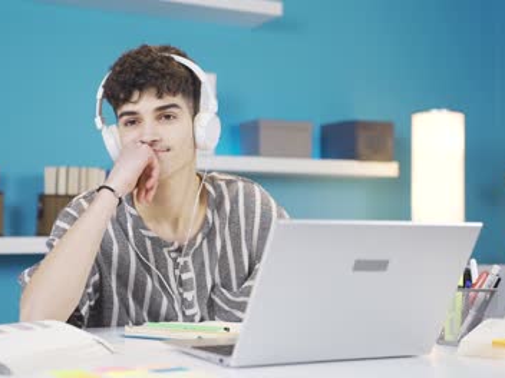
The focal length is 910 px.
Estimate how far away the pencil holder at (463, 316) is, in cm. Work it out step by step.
Edge pixels: (437, 342), (497, 290)
Real size: about 11.6 cm
Size in pixels = sqrt((497 - 437)^2 + (342 - 290)^2) = 79 px
Depth = focal length * real size / size in pixels = 910 * 11.6 / 79 = 133.6 cm
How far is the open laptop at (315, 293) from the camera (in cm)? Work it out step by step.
Edge pixels: (184, 350), (482, 224)
Real size: about 38.1 cm
Size in pixels = sqrt((482 - 184)^2 + (350 - 224)^2) = 324 px
Depth = focal length * real size / size in pixels = 910 * 38.1 / 324 = 107.0 cm
